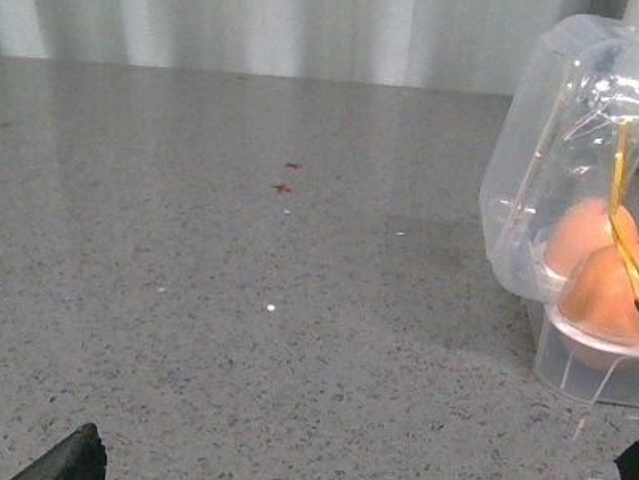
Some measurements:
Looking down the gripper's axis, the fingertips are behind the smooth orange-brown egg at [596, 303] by 0.145 m.
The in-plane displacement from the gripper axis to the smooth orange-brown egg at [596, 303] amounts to 0.108 m right and 0.054 m down.
